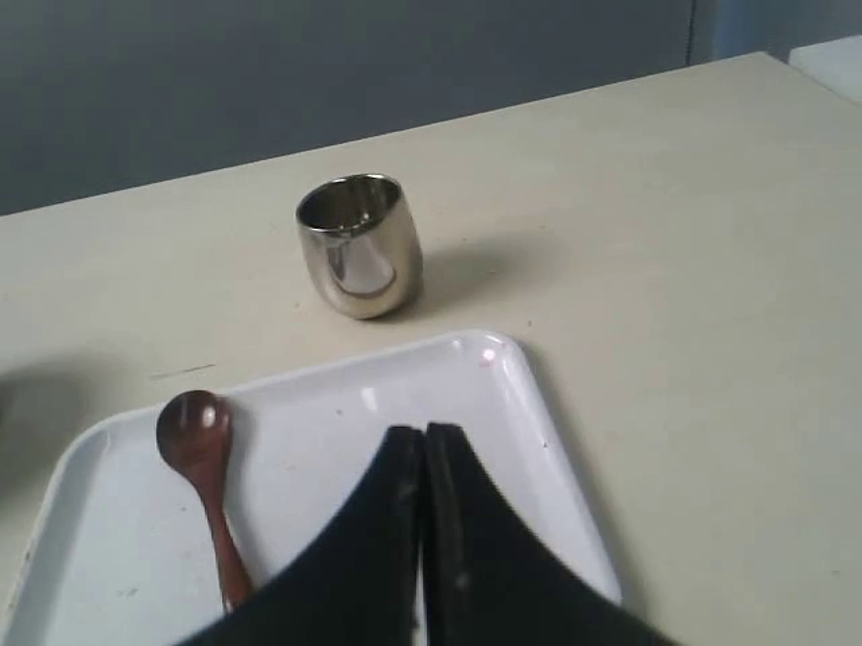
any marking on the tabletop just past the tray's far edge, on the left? Yes, there's a short thin dark line on the surface.
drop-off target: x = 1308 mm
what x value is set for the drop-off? 1308 mm
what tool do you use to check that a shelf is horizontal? a spirit level
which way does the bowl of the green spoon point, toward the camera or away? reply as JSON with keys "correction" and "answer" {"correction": "the spoon is reddish brown, not green", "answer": "away from the camera"}
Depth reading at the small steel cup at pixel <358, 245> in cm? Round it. 38cm
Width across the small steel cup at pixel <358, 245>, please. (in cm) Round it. 7cm
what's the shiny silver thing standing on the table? It's a rounded metal cup with an open top.
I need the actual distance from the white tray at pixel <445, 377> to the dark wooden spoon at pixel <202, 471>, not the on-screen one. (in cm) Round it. 14cm
